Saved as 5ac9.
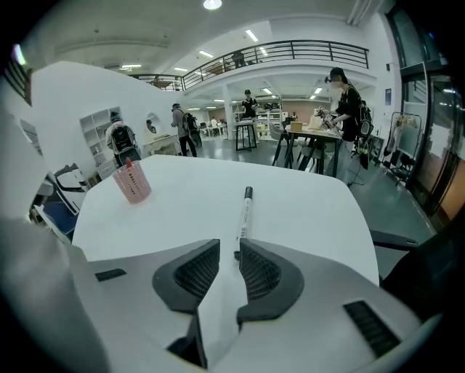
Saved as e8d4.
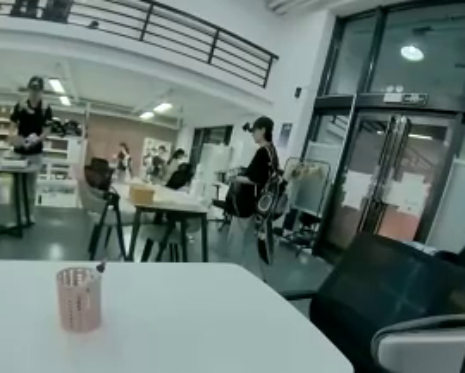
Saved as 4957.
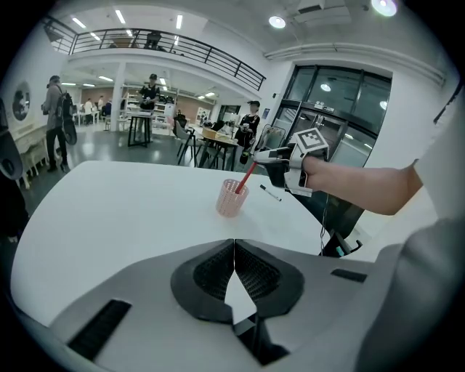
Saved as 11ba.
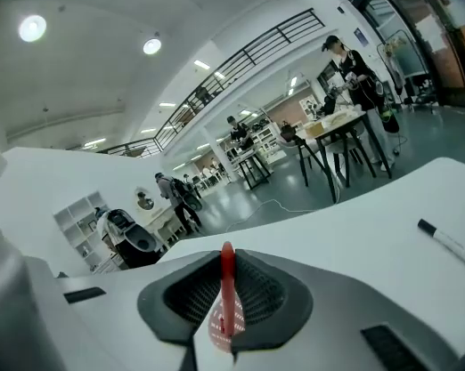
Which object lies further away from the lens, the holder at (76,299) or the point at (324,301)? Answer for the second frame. point at (324,301)
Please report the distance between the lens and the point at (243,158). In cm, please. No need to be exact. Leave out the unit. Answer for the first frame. 261
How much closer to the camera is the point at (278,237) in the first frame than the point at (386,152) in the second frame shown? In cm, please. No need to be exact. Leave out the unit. 324
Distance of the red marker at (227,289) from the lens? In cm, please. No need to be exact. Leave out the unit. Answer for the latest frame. 10
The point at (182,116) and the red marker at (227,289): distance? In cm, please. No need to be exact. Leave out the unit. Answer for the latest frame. 580
